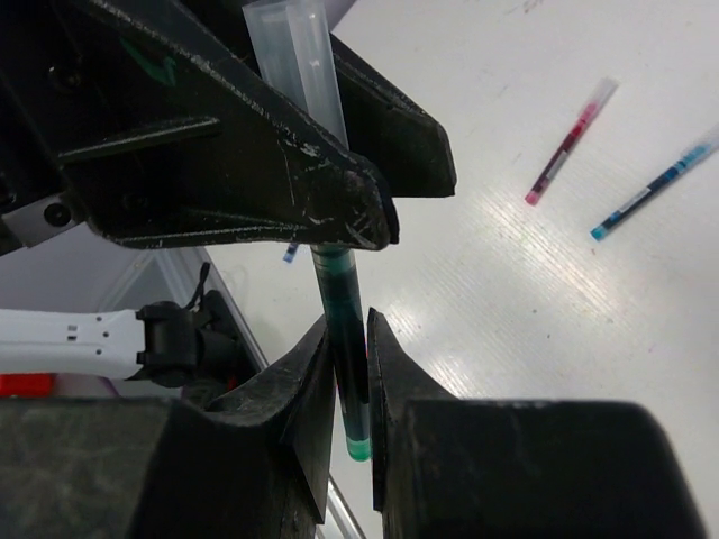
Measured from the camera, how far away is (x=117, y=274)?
77.6 cm

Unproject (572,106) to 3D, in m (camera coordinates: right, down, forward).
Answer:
(0.207, -0.163, 0.442)

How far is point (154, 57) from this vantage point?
80 millimetres

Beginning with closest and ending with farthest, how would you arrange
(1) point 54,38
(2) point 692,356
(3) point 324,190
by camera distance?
1. (3) point 324,190
2. (1) point 54,38
3. (2) point 692,356

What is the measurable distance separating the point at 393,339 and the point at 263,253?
522 mm

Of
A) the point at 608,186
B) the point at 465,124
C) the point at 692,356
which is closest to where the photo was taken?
the point at 692,356

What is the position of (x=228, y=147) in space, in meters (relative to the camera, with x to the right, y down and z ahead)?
(-0.026, -0.022, 0.081)

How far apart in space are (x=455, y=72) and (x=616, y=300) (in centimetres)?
31.8

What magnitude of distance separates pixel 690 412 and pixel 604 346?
7.5cm

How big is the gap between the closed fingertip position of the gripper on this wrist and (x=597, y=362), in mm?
314

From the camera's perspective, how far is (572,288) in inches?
15.88

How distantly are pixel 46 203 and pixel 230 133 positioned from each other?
6.6cm

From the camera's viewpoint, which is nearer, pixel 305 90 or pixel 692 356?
pixel 305 90

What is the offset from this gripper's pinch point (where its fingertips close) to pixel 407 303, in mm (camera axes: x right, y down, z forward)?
(49, 22, 336)

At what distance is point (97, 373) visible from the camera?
0.433 metres

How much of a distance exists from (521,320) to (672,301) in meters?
0.122

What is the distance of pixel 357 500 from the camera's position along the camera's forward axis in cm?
46.1

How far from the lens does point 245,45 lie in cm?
8.7

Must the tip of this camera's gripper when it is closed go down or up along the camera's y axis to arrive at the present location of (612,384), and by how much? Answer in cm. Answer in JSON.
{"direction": "down", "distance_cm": 8.1}

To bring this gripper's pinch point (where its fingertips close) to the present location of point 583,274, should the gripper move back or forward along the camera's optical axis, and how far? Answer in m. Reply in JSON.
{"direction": "forward", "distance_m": 0.252}

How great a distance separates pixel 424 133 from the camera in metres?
0.076

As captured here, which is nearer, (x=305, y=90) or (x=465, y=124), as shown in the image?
(x=305, y=90)

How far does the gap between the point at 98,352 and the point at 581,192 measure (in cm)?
49.0

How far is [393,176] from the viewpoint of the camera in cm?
8.4

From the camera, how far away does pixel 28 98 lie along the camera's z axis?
0.093m

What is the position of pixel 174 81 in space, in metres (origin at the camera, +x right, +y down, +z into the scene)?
(-0.036, -0.034, 0.081)

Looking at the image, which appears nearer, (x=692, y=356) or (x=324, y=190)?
(x=324, y=190)
